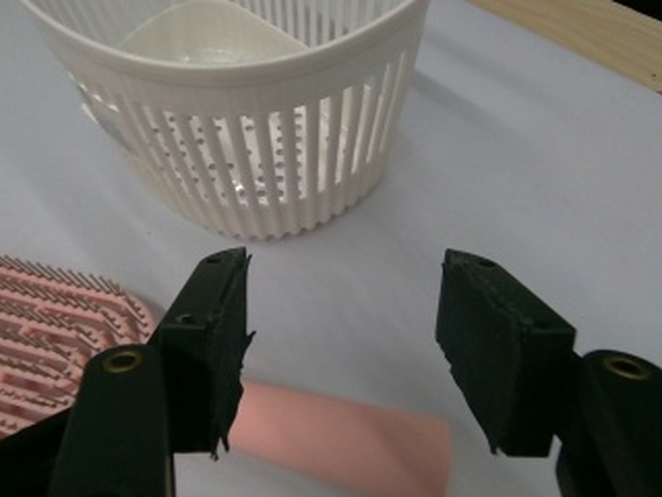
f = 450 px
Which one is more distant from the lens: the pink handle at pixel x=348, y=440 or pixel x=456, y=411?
Pixel x=456, y=411
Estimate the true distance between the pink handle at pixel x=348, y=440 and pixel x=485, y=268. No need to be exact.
Around 8 centimetres
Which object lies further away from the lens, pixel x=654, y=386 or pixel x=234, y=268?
Pixel x=234, y=268
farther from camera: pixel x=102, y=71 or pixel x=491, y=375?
Pixel x=102, y=71
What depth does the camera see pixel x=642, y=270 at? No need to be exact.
Around 20 centimetres
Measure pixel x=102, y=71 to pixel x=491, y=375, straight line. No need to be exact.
Around 13 centimetres
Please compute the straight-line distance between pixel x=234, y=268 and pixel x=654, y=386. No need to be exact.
Around 7 centimetres
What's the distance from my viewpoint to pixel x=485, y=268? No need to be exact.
Around 9 centimetres
